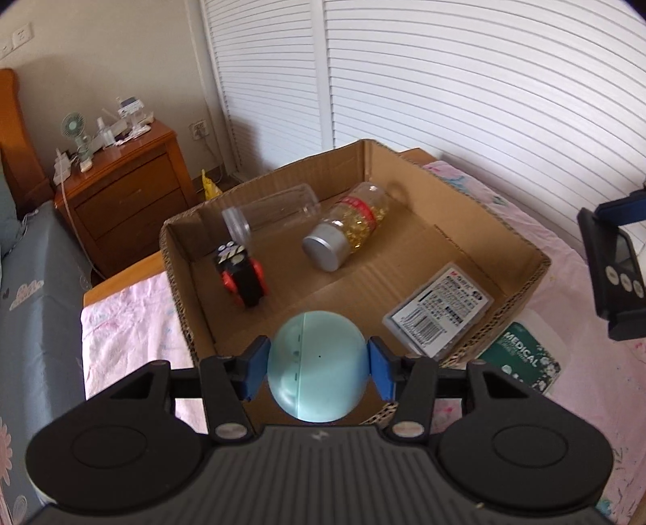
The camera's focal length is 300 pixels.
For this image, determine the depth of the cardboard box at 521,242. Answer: 0.200 m
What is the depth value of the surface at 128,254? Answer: 0.954 m
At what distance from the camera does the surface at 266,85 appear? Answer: 0.869 m
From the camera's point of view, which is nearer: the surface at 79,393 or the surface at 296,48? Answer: The surface at 79,393
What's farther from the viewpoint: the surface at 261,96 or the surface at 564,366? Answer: The surface at 261,96
